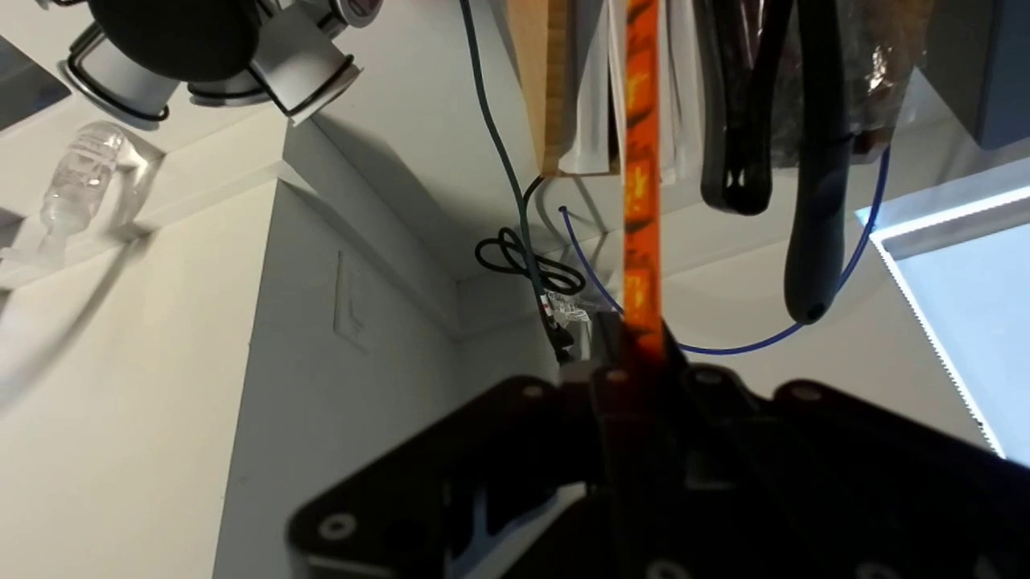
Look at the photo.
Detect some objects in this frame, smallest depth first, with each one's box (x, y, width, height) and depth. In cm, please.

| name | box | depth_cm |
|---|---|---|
| black handled utensil | [694, 0, 158, 324] | 24.7 |
| clear plastic bag | [722, 0, 211, 167] | 25.3 |
| dark gray box | [921, 0, 109, 150] | 35.6 |
| clear plastic bottle | [22, 121, 104, 147] | 64.8 |
| black coiled cable | [475, 176, 112, 120] | 84.8 |

